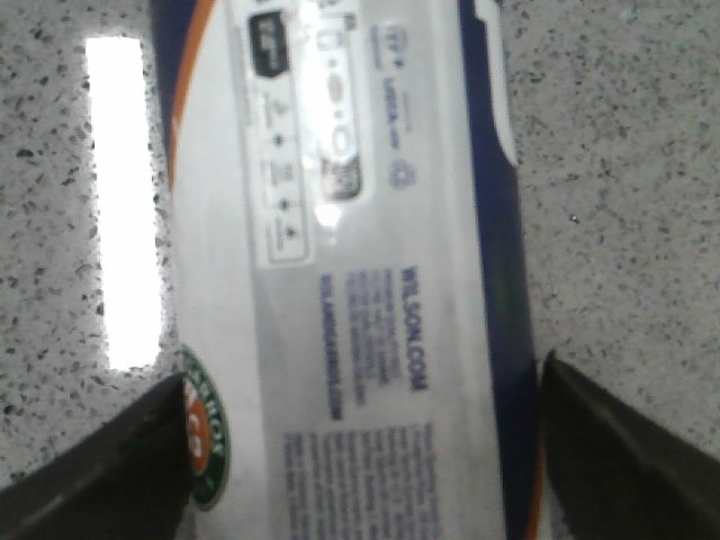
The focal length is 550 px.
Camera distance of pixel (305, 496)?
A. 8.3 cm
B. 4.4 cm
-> A.
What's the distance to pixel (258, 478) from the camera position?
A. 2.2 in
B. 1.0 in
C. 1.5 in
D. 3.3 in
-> D.
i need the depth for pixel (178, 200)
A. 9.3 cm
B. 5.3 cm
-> A.
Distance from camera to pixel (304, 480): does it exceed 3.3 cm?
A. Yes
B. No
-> A.
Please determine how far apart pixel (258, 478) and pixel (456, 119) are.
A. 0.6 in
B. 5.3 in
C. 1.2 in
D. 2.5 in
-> D.
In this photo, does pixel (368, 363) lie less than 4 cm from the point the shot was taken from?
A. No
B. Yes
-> A.
